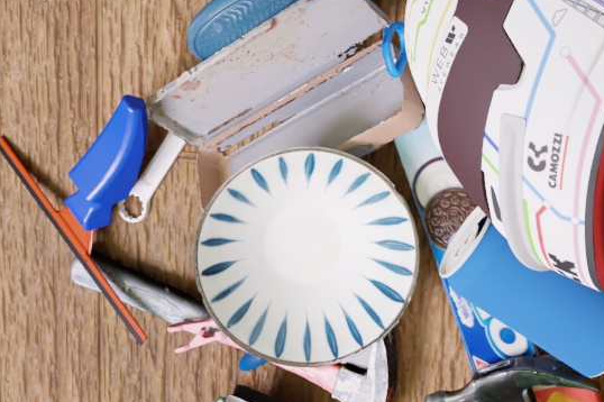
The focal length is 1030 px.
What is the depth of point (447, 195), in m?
0.817
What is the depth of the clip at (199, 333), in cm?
90.8
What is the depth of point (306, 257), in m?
0.799
